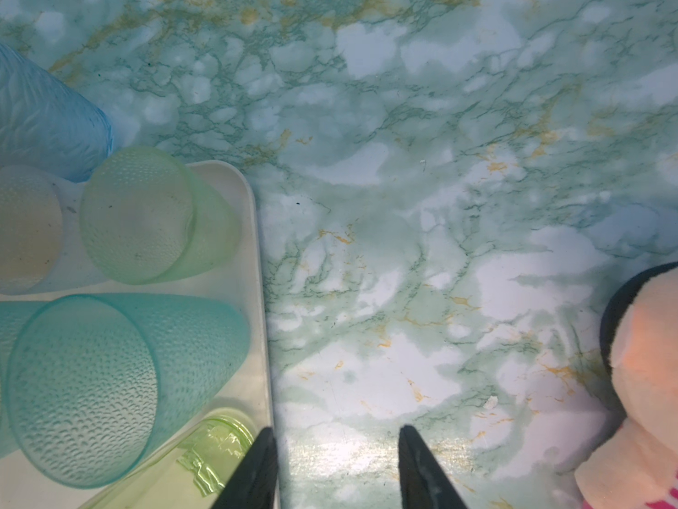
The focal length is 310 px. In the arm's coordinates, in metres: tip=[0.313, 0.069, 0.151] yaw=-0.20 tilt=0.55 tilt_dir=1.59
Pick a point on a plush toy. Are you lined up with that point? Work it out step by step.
Plush toy: at (664, 482)
Where the gripper would land: (356, 350)
Error right in the image ≈ 0.155 m
Error up in the image ≈ -0.047 m
Image right, in the arm's axes = (cos(yaw), sin(yaw)) = (cos(-0.20), sin(-0.20)) = (0.980, -0.199)
Image up, in the arm's axes = (-sin(yaw), cos(yaw)) = (0.199, 0.980)
Move = error right × image right + error up × image up = 0.155 × (0.980, -0.199) + (-0.047) × (0.199, 0.980) = (0.143, -0.077) m
New position = tip + move = (0.313, 0.069) + (0.143, -0.077) = (0.456, -0.008) m
Distance to move = √(0.143² + (-0.077)²) = 0.162 m
Lined up (within 0.02 m)? 0.162 ≥ 0.02, so no
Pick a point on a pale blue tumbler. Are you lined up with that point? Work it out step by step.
Pale blue tumbler: at (120, 363)
Where the gripper would land: (356, 350)
Error right in the image ≈ -0.094 m
Error up in the image ≈ 0.014 m (measured in the arm's xy plane; from this camera angle, the point appears below the landing spot)
Image right, in the arm's axes = (cos(yaw), sin(yaw)) = (cos(-0.20), sin(-0.20)) = (0.980, -0.199)
Image up, in the arm's axes = (-sin(yaw), cos(yaw)) = (0.199, 0.980)
Move = error right × image right + error up × image up = -0.094 × (0.980, -0.199) + 0.014 × (0.199, 0.980) = (-0.089, 0.032) m
New position = tip + move = (0.313, 0.069) + (-0.089, 0.032) = (0.224, 0.101) m
Distance to move = √((-0.089)² + 0.032²) = 0.095 m
Lined up (within 0.02 m)? 0.095 ≥ 0.02, so no
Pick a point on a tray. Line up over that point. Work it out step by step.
Tray: at (23, 503)
Where the gripper would land: (356, 350)
Error right in the image ≈ -0.291 m
Error up in the image ≈ -0.129 m
Image right, in the arm's axes = (cos(yaw), sin(yaw)) = (cos(-0.20), sin(-0.20)) = (0.980, -0.199)
Image up, in the arm's axes = (-sin(yaw), cos(yaw)) = (0.199, 0.980)
Move = error right × image right + error up × image up = -0.291 × (0.980, -0.199) + (-0.129) × (0.199, 0.980) = (-0.311, -0.069) m
New position = tip + move = (0.313, 0.069) + (-0.311, -0.069) = (0.002, 0.000) m
Distance to move = √((-0.311)² + (-0.069)²) = 0.319 m
Lined up before moving (within 0.02 m)? 0.319 ≥ 0.02, so no
